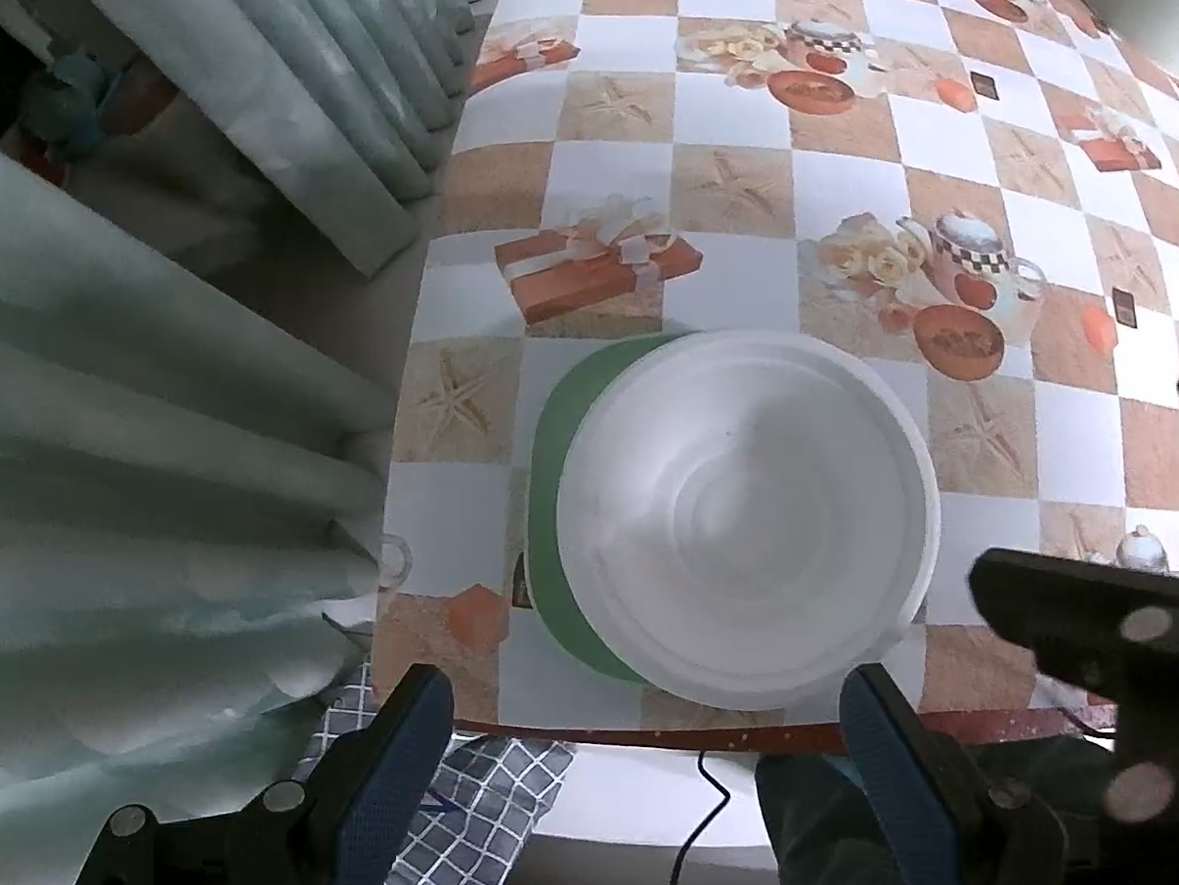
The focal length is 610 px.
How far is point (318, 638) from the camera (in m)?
0.644
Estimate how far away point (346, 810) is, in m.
0.064
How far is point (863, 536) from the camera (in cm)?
18.6
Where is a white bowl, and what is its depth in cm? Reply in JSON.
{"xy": [749, 512], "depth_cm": 20.9}
